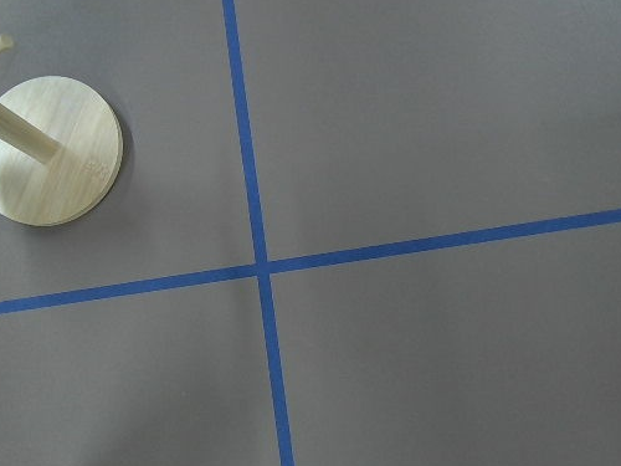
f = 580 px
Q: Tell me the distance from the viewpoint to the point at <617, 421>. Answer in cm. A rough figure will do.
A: 42 centimetres.
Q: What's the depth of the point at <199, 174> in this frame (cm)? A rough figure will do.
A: 48 centimetres.
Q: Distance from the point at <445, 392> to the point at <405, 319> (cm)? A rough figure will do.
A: 6 centimetres.
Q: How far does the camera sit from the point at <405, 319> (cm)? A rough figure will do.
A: 45 centimetres.
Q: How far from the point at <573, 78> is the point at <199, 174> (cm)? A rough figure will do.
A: 31 centimetres.
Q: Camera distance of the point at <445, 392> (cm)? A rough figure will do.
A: 44 centimetres.
